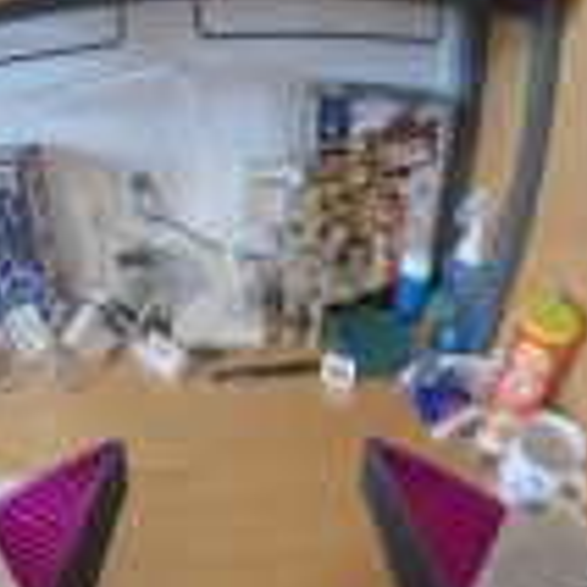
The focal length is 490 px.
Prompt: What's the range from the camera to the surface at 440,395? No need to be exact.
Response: 64 cm

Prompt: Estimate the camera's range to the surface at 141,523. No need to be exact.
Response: 49 cm

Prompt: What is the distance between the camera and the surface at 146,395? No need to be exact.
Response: 65 cm

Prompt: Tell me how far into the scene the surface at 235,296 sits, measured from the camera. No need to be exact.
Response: 81 cm

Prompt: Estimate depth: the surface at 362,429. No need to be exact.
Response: 62 cm

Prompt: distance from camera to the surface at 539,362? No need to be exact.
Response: 47 cm

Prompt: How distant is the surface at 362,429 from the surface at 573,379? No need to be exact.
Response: 28 cm

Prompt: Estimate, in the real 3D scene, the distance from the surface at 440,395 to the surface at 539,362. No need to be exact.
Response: 19 cm

